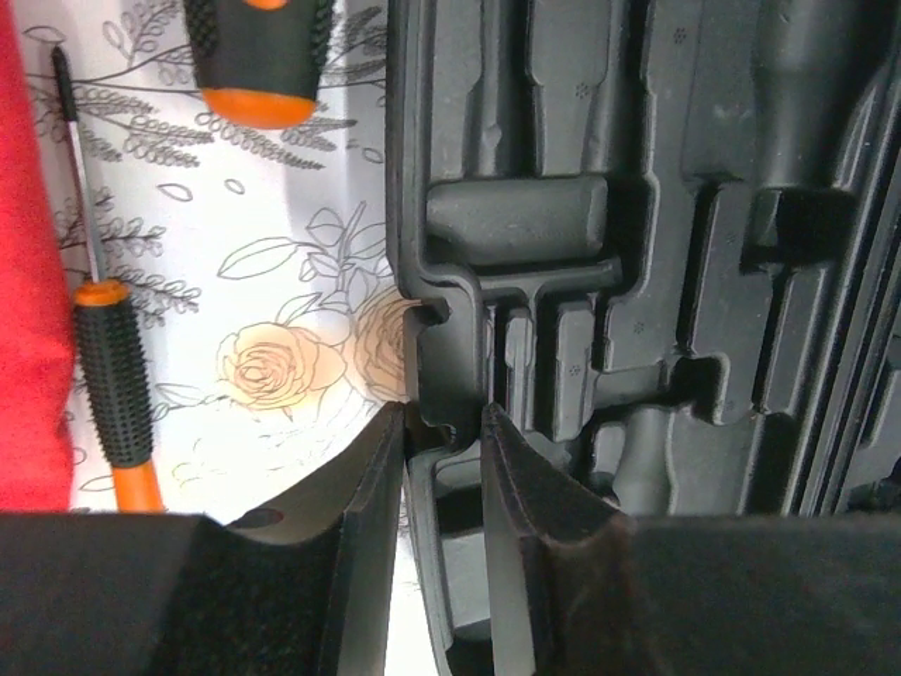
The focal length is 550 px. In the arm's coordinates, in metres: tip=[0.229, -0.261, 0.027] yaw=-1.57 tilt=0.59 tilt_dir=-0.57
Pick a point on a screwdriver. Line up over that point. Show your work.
Screwdriver: at (113, 380)
Where the gripper would land: (440, 413)
Offset right in the picture ≈ -0.077 m
Offset up in the picture ≈ 0.018 m
Picture right, in the arm's axes = (cos(yaw), sin(yaw)) = (cos(-1.57), sin(-1.57)) = (0.001, -1.000)
Picture up, in the arm's axes = (-sin(yaw), cos(yaw)) = (1.000, 0.001)
Move = offset right × picture right + offset up × picture up = -0.077 × (0.001, -1.000) + 0.018 × (1.000, 0.001) = (0.018, 0.077) m
New position = tip + move = (0.229, -0.261) + (0.018, 0.077) = (0.247, -0.184) m
Length of the move = √(0.018² + 0.077²) = 0.079 m
Lined up before the move (within 0.02 m)? 0.079 ≥ 0.02, so no
